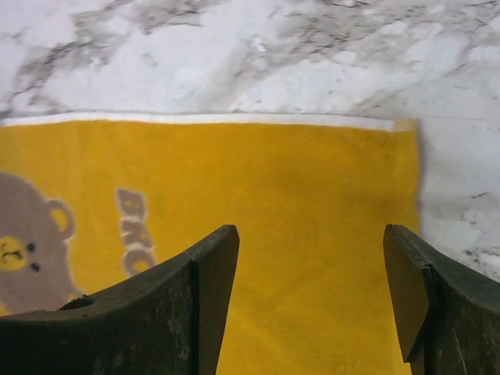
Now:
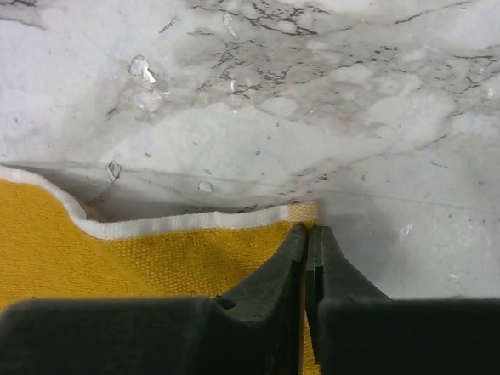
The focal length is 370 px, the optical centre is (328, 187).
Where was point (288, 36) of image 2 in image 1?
[349, 8]
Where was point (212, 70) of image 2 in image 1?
[300, 38]
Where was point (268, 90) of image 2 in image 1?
[337, 47]
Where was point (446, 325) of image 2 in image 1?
on the gripper
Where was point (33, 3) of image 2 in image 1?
[196, 11]
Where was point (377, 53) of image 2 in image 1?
[410, 11]
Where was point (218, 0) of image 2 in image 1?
out of view
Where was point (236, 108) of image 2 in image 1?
[316, 62]
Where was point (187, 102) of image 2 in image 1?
[284, 62]
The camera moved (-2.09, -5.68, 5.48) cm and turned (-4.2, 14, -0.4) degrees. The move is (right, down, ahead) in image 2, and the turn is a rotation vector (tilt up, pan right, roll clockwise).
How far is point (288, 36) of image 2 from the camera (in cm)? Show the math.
Same point in image 1: (349, 8)
Lens distortion: small
With the camera's turn undone = (349, 8) rotated by (4.2, -14, 0.4) degrees = (258, -30)
Parallax in y = -30 - 36 = -66 px
Pixels from centre = -30 - 187 = -217 px
Depth = (focal length * move down - pixels from centre * move ahead) / parallax = (370 * (-5.68) - (-217) * 5.48) / (-66) = (-2101.6 - (-1189.16)) / (-66) = -912.44 / (-66) = 13.8 cm
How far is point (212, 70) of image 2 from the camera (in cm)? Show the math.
Same point in image 1: (300, 38)
Lens distortion: small
With the camera's turn undone = (300, 38) rotated by (4.2, -14, 0.4) degrees = (204, -4)
Parallax in y = -4 - 70 = -74 px
Pixels from centre = -4 - 187 = -191 px
Depth = (focal length * move down - pixels from centre * move ahead) / parallax = (370 * (-5.68) - (-191) * 5.48) / (-74) = (-2101.6 - (-1046.68)) / (-74) = -1054.92 / (-74) = 14.3 cm
